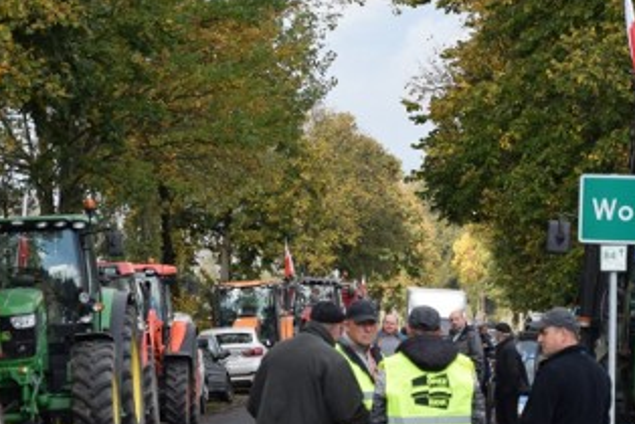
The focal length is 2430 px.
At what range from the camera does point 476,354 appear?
1310 inches

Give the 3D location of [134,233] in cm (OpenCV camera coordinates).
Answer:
(-469, 54, 6226)

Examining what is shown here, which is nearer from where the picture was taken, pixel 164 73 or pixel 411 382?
pixel 411 382

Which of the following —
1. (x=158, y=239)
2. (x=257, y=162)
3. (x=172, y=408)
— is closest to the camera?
(x=172, y=408)

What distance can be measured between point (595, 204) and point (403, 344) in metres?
6.14

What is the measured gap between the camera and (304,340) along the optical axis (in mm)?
13920

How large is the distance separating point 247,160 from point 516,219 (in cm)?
618

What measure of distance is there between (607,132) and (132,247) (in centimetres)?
1660

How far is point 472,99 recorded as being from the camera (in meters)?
51.2

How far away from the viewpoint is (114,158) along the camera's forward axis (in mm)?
43793

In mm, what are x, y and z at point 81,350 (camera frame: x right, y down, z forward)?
(-2842, 1671, 29253)

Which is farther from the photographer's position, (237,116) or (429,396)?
(237,116)

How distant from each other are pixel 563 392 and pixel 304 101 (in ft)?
147

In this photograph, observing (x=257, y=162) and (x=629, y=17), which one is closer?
(x=629, y=17)

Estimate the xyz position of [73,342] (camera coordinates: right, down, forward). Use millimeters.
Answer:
(-2988, 1600, 29734)

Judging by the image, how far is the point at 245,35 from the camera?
1931 inches

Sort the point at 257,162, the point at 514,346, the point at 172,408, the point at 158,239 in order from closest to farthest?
the point at 514,346
the point at 172,408
the point at 257,162
the point at 158,239

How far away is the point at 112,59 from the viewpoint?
3972 cm

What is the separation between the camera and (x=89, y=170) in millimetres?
43340

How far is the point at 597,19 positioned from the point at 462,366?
36512 mm

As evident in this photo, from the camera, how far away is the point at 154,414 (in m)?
35.0

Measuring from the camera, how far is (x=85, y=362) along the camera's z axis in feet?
95.5

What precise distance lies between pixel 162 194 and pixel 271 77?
745cm
